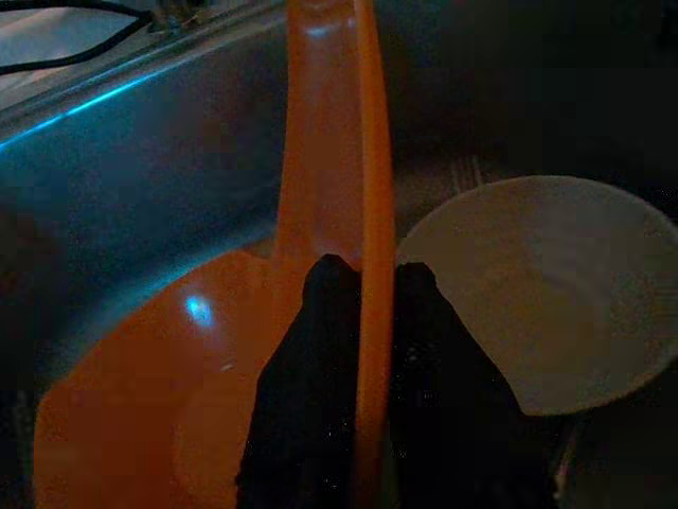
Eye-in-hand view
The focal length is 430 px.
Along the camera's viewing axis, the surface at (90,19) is 307mm out.
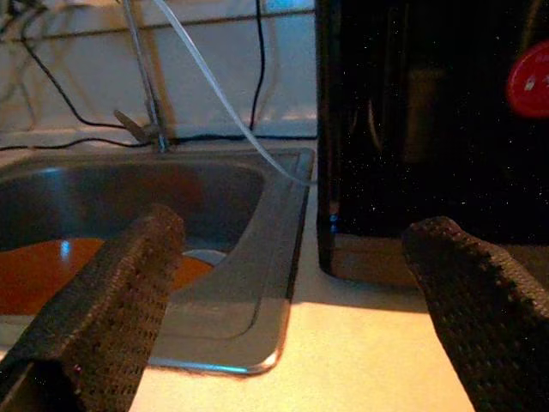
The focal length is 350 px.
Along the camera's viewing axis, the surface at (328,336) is 215mm out.
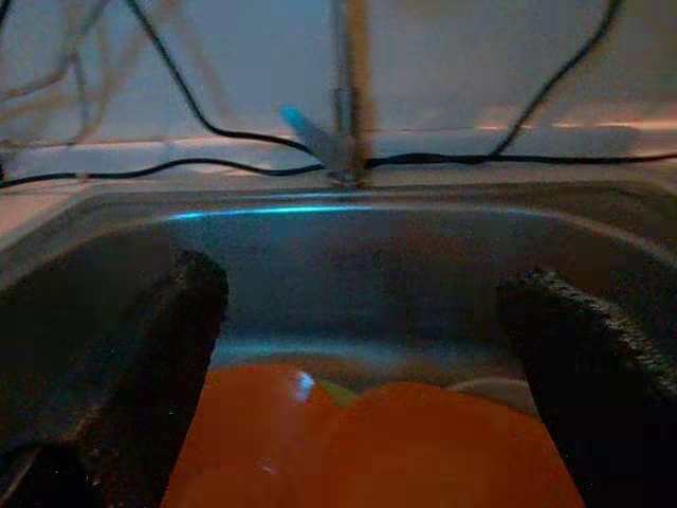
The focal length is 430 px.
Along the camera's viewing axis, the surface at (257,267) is 394mm out.
